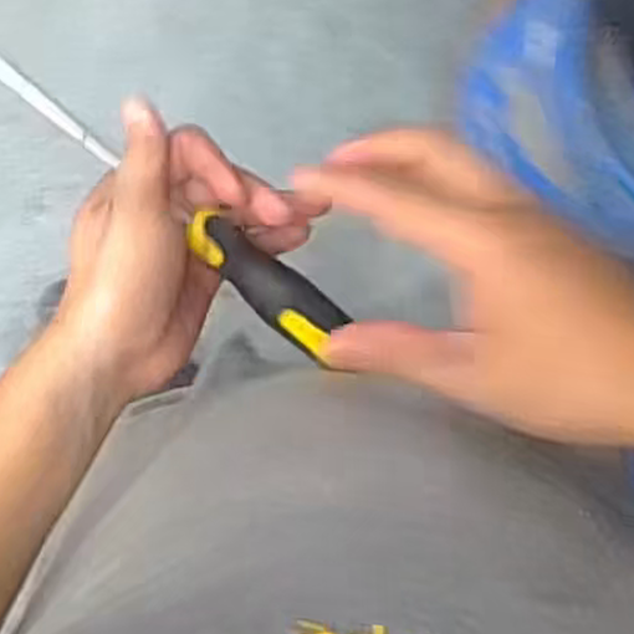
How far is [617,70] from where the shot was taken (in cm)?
87.9

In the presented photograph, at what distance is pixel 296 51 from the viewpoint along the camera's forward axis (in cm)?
142.6

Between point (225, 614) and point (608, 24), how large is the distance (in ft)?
2.313

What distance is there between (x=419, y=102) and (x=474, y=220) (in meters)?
1.039

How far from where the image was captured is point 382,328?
40.9cm

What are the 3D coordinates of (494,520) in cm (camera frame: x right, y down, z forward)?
(6.7, 7.7, 40.0)

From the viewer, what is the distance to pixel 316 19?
142.2 cm

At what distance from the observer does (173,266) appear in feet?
1.527

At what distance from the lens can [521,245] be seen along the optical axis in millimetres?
396

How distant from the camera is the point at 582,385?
385mm

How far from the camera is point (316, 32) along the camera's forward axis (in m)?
1.419

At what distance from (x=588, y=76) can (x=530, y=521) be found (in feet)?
1.921

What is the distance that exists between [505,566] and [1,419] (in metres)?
0.226

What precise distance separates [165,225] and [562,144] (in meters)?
0.586

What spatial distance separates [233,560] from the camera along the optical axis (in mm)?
352

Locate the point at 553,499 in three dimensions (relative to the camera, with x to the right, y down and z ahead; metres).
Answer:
(0.095, 0.073, 0.426)

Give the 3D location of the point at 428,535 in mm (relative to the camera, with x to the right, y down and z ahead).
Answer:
(40, 80, 380)

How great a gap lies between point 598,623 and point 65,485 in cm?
23.6

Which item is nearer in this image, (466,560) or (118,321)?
(466,560)
